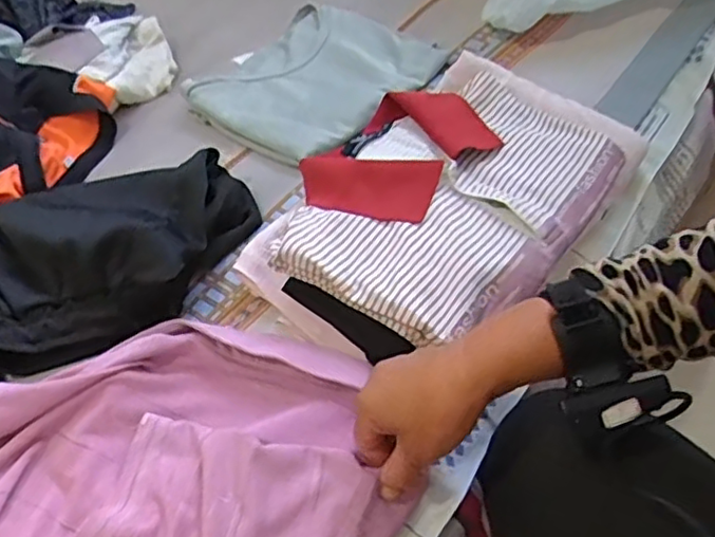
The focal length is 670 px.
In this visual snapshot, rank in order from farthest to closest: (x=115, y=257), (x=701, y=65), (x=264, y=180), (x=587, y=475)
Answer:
(x=701, y=65) > (x=264, y=180) > (x=115, y=257) > (x=587, y=475)

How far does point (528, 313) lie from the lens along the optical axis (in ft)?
1.365

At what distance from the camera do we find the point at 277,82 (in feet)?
2.579

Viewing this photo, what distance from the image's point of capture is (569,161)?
2.066 ft

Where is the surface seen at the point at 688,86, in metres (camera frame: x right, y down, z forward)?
(0.397, -0.219, 0.793)

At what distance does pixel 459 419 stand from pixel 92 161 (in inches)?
22.12

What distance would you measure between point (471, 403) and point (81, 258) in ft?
1.148

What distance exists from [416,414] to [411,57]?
0.504 m

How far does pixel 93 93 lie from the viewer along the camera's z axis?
2.581ft

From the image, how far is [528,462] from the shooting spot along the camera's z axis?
1.448 ft

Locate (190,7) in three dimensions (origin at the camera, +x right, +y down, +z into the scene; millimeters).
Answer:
(-274, -429, 1123)

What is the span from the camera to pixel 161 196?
2.127ft

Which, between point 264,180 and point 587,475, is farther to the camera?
point 264,180

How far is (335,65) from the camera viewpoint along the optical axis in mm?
801

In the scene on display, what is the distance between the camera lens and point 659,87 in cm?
81.4

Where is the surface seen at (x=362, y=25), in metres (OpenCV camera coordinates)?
(0.007, -0.300, 0.835)

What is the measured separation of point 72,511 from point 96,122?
1.548 feet

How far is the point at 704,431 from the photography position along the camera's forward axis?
0.937m

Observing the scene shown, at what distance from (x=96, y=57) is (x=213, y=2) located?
0.354m

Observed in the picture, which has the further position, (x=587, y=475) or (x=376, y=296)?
(x=376, y=296)

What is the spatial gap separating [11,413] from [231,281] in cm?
20.1

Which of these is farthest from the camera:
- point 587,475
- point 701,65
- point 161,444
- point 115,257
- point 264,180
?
point 701,65
